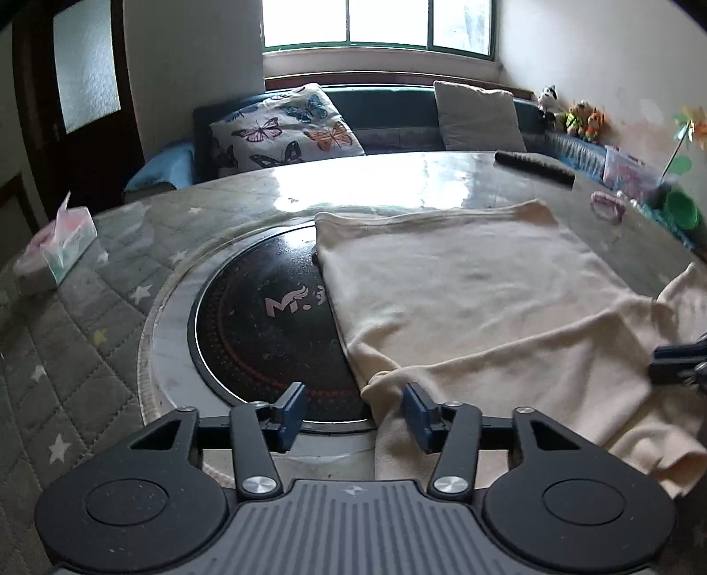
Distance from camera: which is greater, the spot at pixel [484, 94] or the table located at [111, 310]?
The spot at pixel [484, 94].
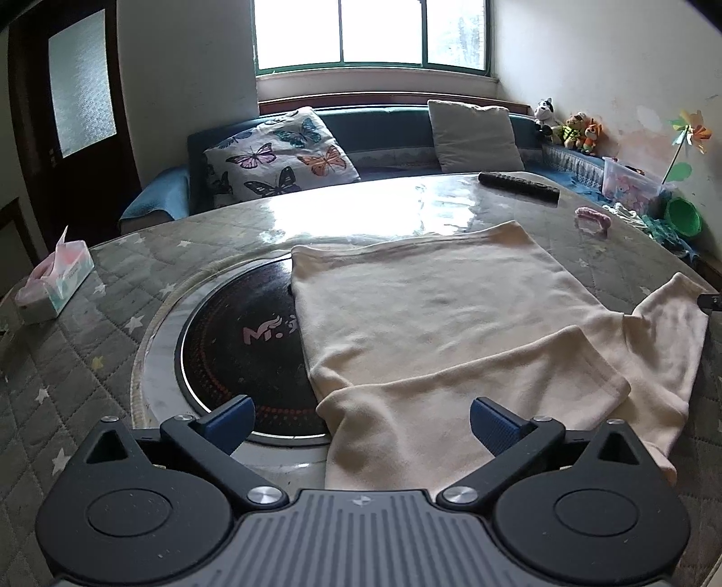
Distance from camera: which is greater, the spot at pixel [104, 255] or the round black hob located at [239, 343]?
The spot at pixel [104, 255].
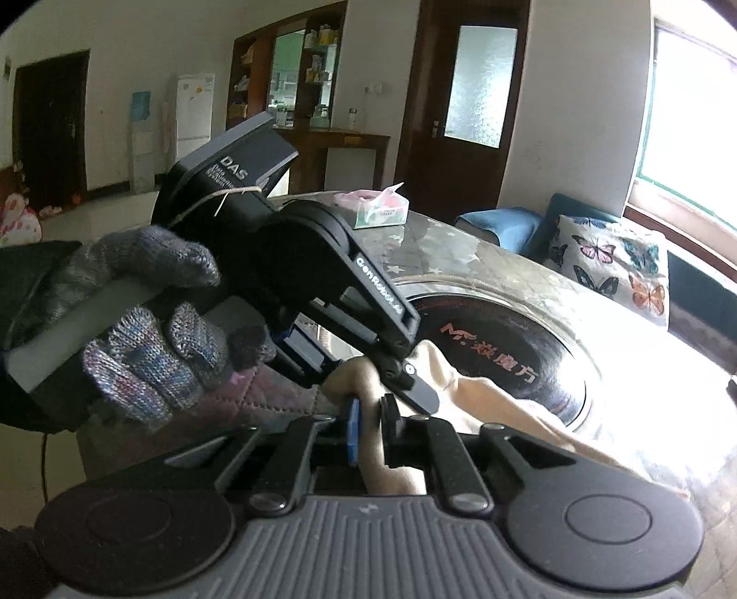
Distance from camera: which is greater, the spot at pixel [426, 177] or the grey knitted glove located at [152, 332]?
The spot at pixel [426, 177].
